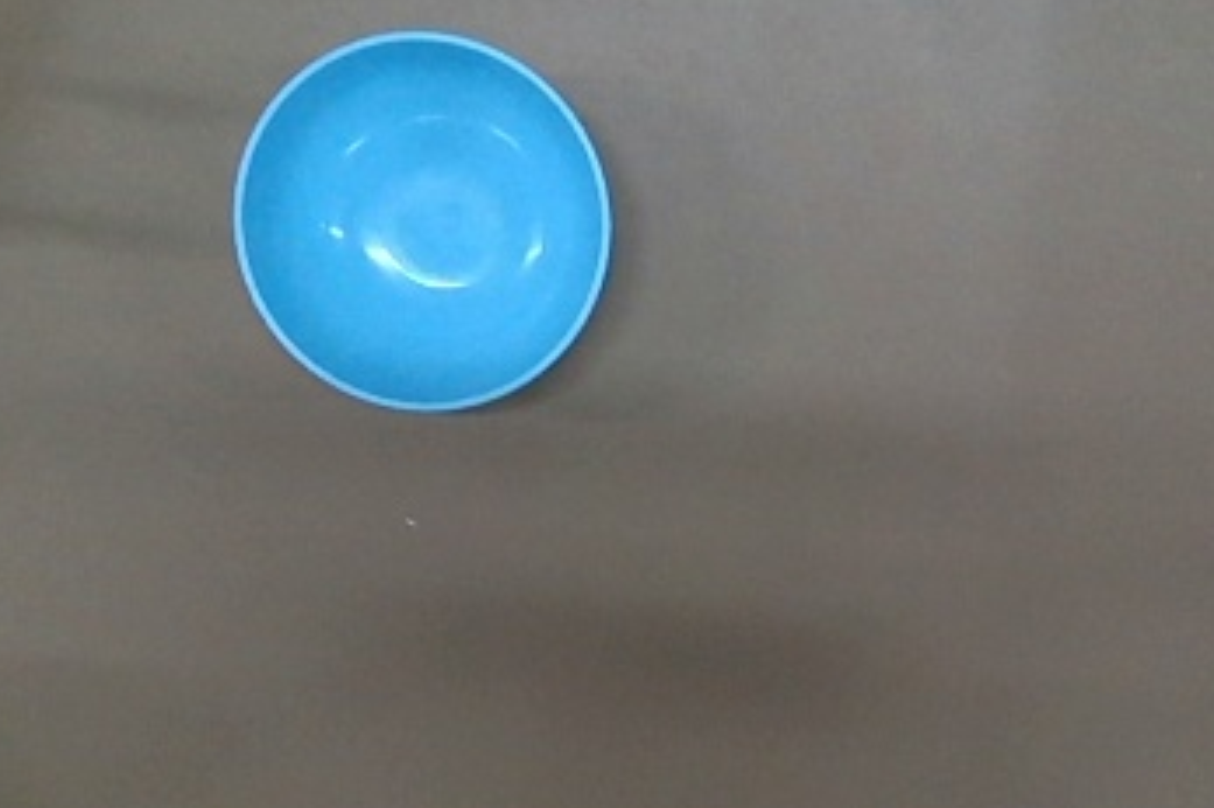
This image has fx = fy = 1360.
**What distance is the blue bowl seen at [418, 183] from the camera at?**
51.7 cm.

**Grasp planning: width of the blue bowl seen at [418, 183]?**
13.6 cm.

